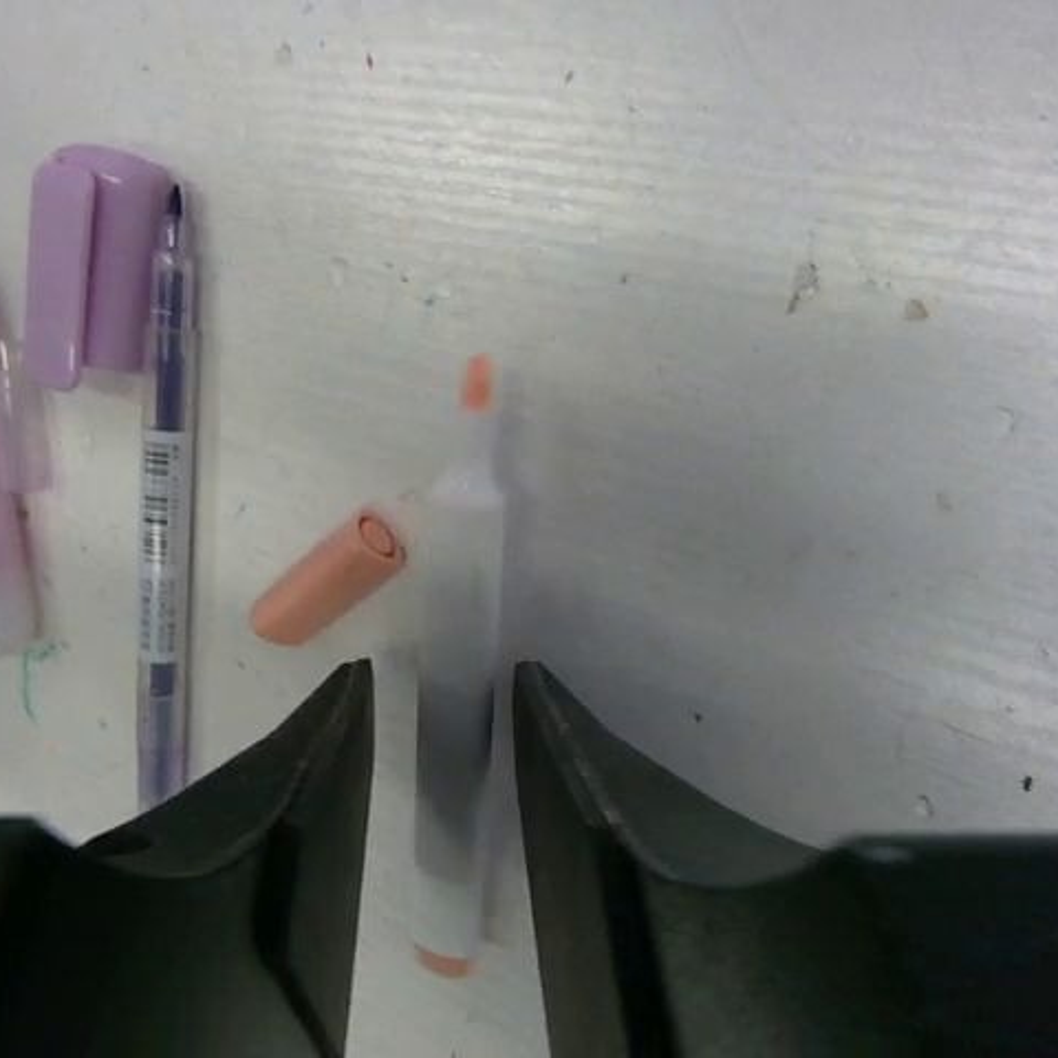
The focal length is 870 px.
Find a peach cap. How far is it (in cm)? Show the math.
Location: (360, 556)
Edges: (304, 556), (347, 609)
Apparent span = √((347 − 304)² + (609 − 556)²) = 68 px
Actual span ≈ 1.3 cm
Distance = focal length × actual span ÷ apparent span = 870 × 1.3 ÷ 68 = 16.6 cm
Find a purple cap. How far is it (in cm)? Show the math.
Location: (95, 197)
Edges: (69, 388), (107, 149)
Apparent span = √((107 − 69)² + (388 − 149)²) = 242 px
Actual span ≈ 4.4 cm
Distance = focal length × actual span ÷ apparent span = 870 × 4.4 ÷ 242 = 15.8 cm
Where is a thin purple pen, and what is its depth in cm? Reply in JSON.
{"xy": [164, 583], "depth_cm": 17.7}
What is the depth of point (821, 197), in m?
0.12
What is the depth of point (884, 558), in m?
0.12
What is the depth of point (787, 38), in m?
0.12
